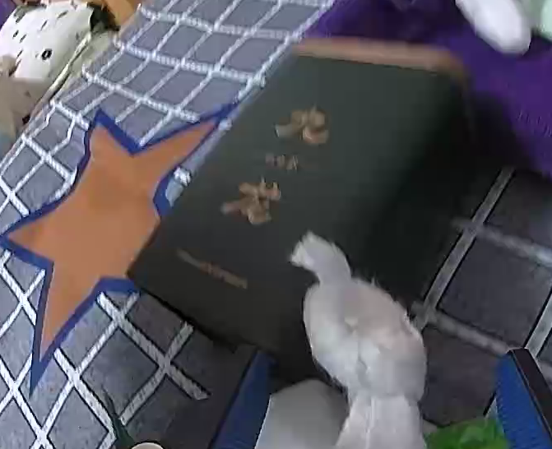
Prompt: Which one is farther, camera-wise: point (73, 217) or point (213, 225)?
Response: Point (73, 217).

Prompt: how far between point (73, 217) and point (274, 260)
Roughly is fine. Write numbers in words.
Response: Twenty-one centimetres.

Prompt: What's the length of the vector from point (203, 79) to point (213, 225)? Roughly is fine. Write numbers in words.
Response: Twenty centimetres.

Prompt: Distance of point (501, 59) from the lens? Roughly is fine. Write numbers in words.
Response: Twenty-two centimetres.

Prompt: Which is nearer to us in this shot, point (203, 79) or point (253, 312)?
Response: Point (253, 312).

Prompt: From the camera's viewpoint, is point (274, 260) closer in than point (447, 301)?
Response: Yes.

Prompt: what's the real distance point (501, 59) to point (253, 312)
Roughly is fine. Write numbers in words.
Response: Eighteen centimetres.

